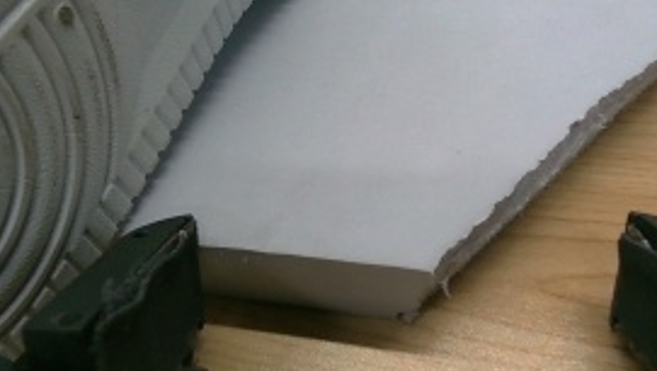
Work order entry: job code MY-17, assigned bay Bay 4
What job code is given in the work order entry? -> The job code given is MY-17.
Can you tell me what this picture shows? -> A thick white-faced board with a rough, ragged edge lies on a wood-grain surface, with a grey ridged object on the left and two dark gripper fingertips at the lower edges.
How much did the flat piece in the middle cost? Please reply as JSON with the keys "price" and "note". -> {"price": null, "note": "The photo does not show what it cost, so I can't tell."}
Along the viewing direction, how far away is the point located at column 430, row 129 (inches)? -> 4.4 inches.
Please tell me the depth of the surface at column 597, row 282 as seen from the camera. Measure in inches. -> 4.1 inches.
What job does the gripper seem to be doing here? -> It seems to be approaching a piece of board, perhaps to pick it up, though the photo alone doesn't make that certain.
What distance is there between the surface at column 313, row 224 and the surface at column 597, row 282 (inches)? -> 2.4 inches.
